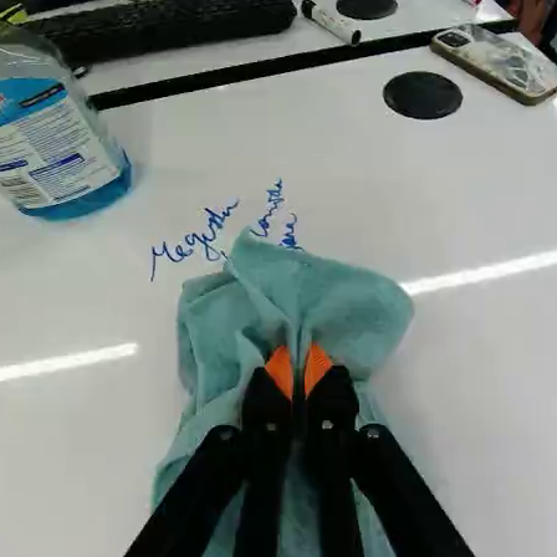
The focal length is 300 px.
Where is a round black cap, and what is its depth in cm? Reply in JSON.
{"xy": [423, 96], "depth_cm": 34.4}
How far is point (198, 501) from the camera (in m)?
0.10
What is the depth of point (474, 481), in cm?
18.7
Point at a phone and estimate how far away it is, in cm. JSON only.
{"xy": [500, 61], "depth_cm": 35.0}
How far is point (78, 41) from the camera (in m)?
0.38
